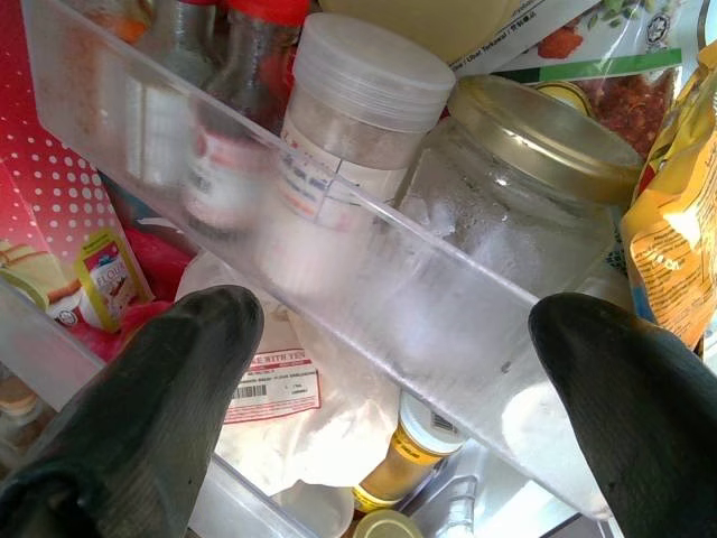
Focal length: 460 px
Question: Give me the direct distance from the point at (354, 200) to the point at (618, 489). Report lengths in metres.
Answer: 0.096 m

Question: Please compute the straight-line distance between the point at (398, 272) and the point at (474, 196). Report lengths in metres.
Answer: 0.034 m

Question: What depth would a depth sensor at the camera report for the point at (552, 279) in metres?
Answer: 0.130 m

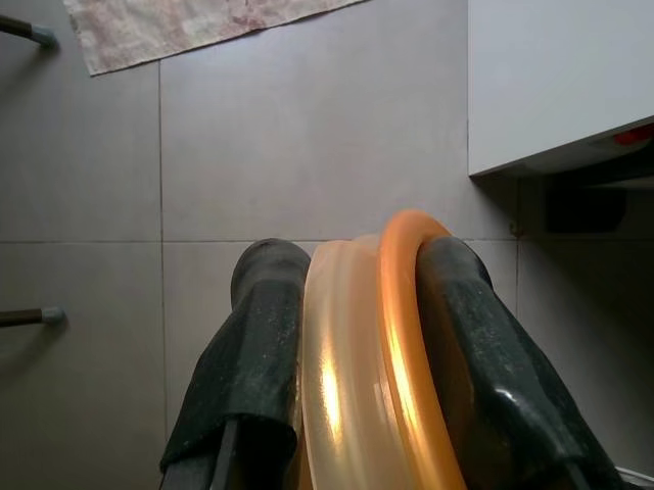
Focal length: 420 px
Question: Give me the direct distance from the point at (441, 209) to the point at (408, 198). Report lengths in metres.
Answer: 0.060 m

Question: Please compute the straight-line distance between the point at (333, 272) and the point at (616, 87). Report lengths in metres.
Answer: 0.405 m

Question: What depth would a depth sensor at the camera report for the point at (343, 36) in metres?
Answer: 0.658 m

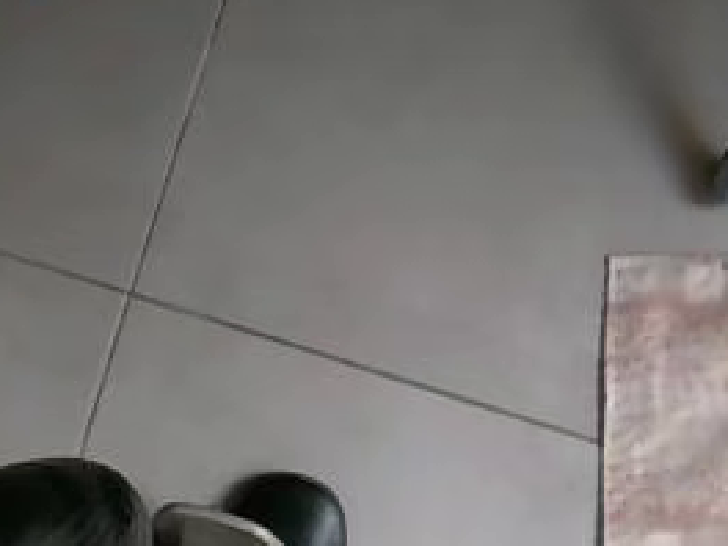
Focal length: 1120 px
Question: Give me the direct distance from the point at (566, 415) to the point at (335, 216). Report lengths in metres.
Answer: 0.177 m

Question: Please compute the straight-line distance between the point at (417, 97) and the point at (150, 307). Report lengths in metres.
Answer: 0.198 m

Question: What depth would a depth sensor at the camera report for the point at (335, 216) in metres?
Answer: 0.657 m

